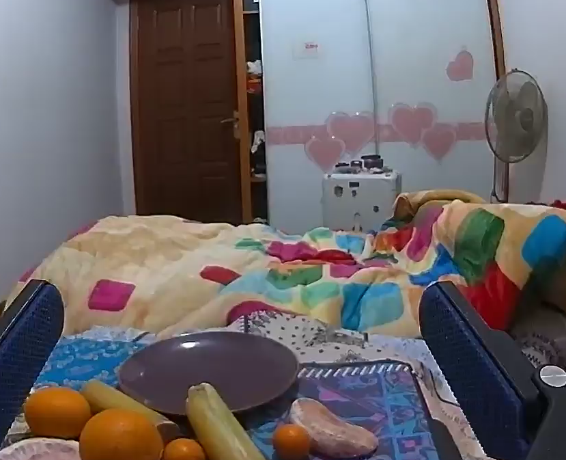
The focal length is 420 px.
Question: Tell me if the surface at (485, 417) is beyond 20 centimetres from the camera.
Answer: Nope

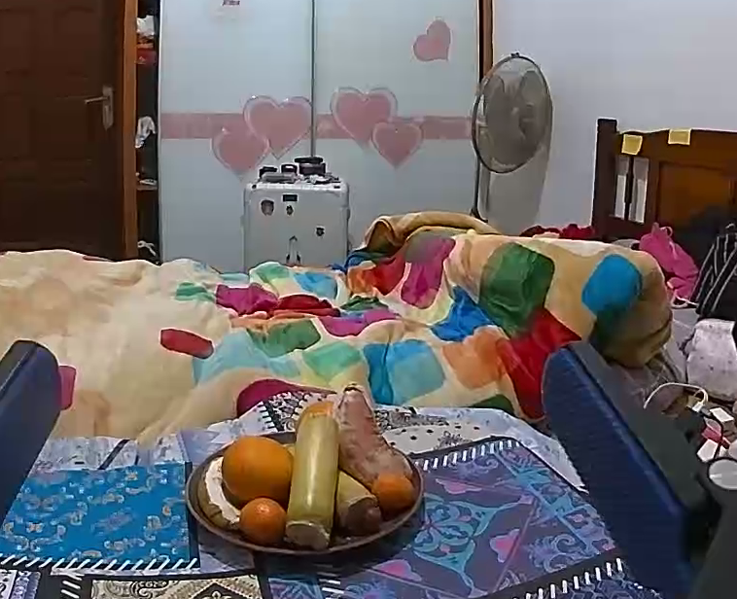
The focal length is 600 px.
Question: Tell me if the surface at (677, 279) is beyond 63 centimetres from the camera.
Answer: Yep

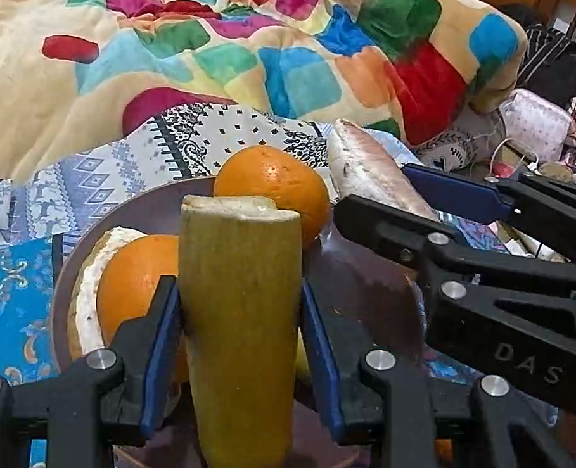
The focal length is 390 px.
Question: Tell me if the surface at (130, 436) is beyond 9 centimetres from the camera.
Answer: Nope

